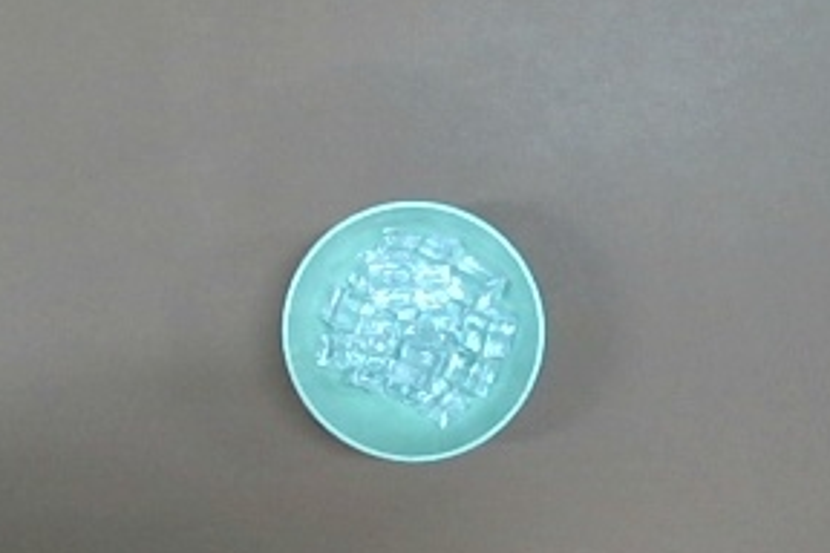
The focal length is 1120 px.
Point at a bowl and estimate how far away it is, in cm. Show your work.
Position in the image: (378, 427)
Edges: (283, 332), (543, 332)
Apparent size = 543 − 283 = 260 px
Real size ≈ 13.4 cm
Depth = focal length × real size ÷ apparent size = 1120 × 13.4 ÷ 260 = 57.7 cm
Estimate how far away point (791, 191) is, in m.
0.60
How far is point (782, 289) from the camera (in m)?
0.61
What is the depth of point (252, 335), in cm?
62.1
